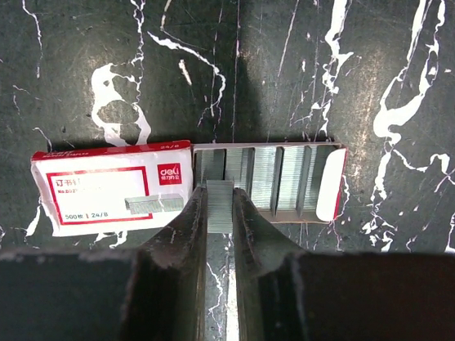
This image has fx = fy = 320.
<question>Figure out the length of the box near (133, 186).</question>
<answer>6.8cm</answer>
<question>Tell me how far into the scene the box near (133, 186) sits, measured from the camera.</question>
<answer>14.4cm</answer>
